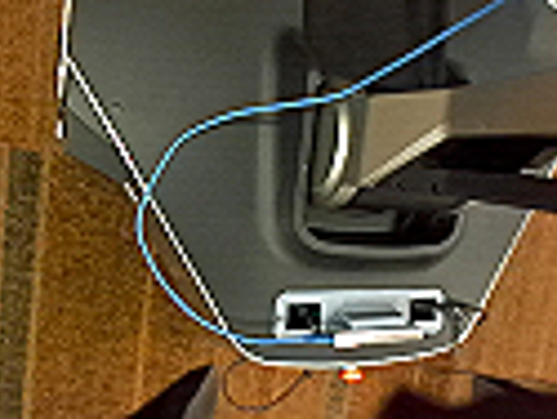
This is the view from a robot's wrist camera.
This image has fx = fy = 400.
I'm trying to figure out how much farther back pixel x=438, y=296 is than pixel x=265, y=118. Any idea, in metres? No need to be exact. roughly 0.10 m
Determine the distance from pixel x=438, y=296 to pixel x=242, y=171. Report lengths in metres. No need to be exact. roughly 0.29 m
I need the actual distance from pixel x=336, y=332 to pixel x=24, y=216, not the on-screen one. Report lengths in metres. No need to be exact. roughly 0.52 m
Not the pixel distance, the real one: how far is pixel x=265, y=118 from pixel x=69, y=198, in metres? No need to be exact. roughly 0.42 m
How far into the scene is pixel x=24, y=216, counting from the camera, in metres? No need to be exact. roughly 0.64 m
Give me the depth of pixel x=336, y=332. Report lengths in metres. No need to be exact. roughly 0.45 m
